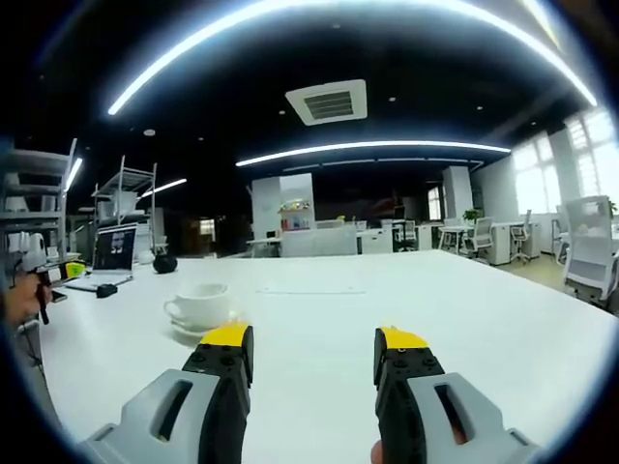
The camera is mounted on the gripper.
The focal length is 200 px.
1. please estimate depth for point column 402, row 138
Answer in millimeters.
Roughly 3421 mm.
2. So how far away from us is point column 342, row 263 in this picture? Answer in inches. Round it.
Roughly 34 in.
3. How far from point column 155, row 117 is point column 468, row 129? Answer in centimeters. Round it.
Roughly 523 cm.
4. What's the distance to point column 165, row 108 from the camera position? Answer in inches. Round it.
Roughly 72 in.
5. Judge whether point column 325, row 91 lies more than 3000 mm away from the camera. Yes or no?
No.
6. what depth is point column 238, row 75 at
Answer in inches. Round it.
Roughly 65 in.
